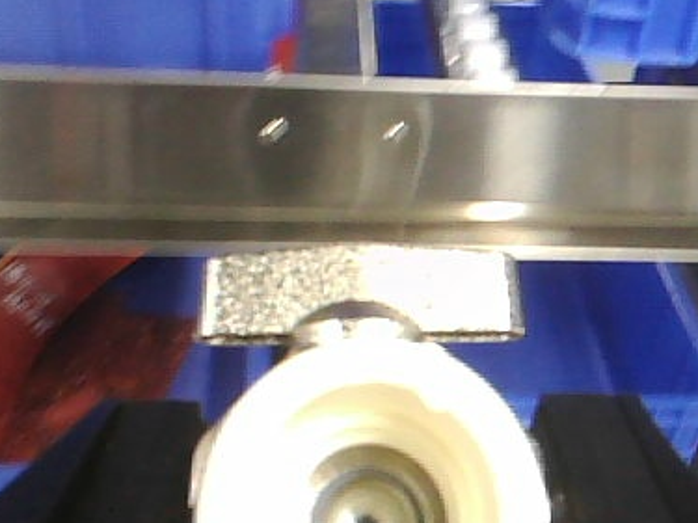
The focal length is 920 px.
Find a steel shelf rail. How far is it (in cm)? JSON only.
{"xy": [375, 151], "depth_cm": 41.4}
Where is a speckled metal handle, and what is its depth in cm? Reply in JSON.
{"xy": [358, 296], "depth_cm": 10.4}
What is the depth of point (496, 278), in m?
0.11
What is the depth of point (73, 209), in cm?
42.9
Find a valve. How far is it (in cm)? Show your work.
Position in the image: (267, 482)
Endpoints: (196, 463), (538, 463)
Apparent span = 538 - 196 = 342 px
Physical span ~ 3.6 cm
Distance = focal length * physical span / apparent span = 920 * 3.6 / 342 = 9.7 cm
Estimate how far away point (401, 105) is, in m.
0.40
